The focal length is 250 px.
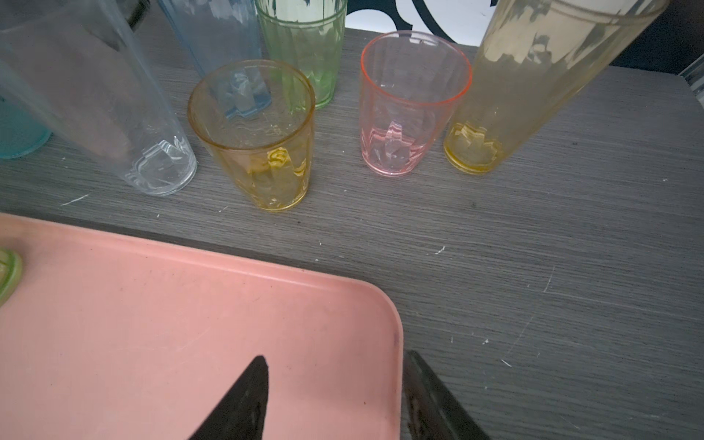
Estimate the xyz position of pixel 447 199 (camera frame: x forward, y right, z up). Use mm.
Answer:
(243, 109, 21)

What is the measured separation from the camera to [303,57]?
0.766 feet

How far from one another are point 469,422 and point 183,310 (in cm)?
20.1

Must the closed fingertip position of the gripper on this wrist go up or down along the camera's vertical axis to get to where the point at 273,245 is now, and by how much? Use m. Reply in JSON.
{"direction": "up", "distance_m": 0.031}

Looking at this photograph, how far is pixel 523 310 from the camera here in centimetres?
19.9

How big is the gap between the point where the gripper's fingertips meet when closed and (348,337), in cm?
9.7

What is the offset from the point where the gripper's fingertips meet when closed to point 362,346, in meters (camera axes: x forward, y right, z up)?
(0.089, 0.020, -0.036)

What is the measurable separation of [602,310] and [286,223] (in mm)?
274

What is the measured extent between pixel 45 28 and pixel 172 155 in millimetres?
105

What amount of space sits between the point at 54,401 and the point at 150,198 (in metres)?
0.15

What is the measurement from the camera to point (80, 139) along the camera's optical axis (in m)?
0.17

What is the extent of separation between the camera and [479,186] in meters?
0.25

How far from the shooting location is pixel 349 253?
0.711ft

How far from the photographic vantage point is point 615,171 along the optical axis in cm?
26.3

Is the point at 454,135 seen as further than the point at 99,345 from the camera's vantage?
Yes

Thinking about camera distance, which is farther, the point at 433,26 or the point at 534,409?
the point at 433,26

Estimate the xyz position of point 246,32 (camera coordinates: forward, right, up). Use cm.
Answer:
(22.2, -8.2, 16.0)

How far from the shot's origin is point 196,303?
7.63 inches

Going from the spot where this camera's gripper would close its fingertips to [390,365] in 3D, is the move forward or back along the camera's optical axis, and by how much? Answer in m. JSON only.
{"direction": "forward", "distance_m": 0.083}

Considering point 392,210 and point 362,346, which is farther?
point 392,210

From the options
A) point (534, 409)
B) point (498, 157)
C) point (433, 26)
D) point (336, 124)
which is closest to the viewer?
point (534, 409)

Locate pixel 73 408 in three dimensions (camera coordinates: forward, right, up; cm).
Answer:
(16.4, -17.7, -11.7)

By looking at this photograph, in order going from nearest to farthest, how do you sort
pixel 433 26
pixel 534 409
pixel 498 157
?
1. pixel 534 409
2. pixel 498 157
3. pixel 433 26

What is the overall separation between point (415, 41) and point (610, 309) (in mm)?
262

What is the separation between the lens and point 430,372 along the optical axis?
3.10 inches

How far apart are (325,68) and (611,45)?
20.9 centimetres

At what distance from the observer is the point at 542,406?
172 millimetres
